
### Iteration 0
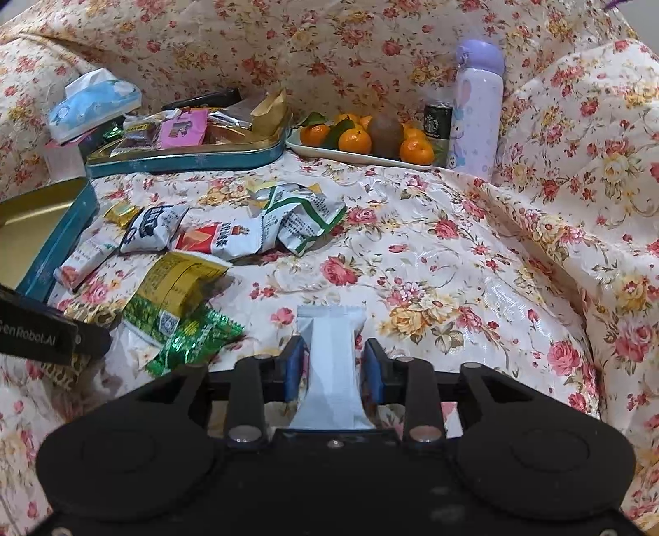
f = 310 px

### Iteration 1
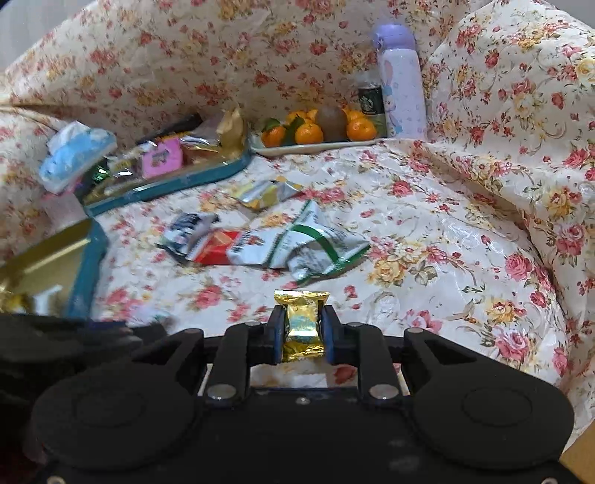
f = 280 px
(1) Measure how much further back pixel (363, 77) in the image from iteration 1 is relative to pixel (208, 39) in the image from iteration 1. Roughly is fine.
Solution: Approx. 7 centimetres.

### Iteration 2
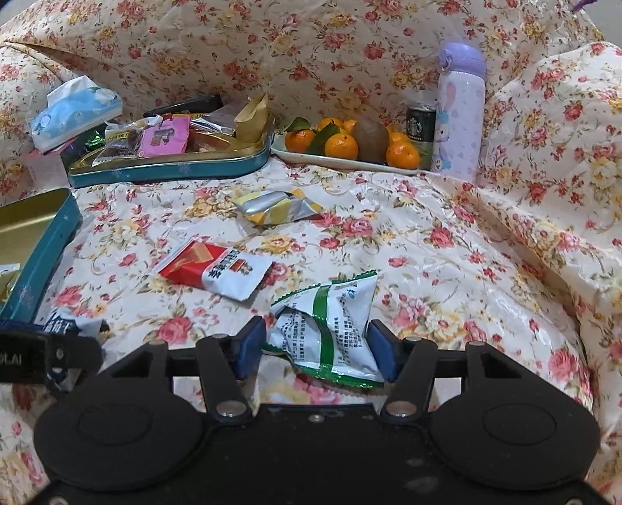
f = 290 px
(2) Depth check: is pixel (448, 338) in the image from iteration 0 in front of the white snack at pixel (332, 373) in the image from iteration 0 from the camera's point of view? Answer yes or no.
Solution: No.
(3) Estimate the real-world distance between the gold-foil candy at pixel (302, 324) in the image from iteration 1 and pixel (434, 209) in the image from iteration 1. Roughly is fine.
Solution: Approx. 20 centimetres.
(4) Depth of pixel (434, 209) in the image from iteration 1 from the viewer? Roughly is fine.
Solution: Approx. 26 centimetres.
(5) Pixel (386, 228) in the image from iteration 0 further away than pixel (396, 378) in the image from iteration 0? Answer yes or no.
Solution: Yes.
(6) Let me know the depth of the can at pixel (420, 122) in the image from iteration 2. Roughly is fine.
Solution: Approx. 35 centimetres.
